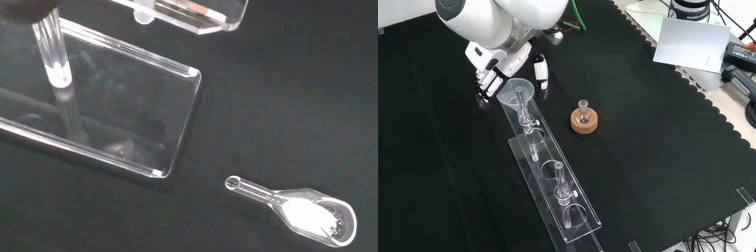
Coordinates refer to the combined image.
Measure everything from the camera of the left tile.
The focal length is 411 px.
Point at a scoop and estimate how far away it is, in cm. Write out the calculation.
Pixel: (297, 211)
Edge pixels: (225, 179), (356, 232)
Span in the image = sqrt((356 - 225)**2 + (232 - 179)**2) = 141 px
Actual span ~ 10.8 cm
Distance from the camera = focal length * actual span / span in the image = 411 * 10.8 / 141 = 31.5 cm
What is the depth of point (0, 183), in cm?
29.0
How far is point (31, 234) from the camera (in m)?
0.285
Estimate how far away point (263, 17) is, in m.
0.373
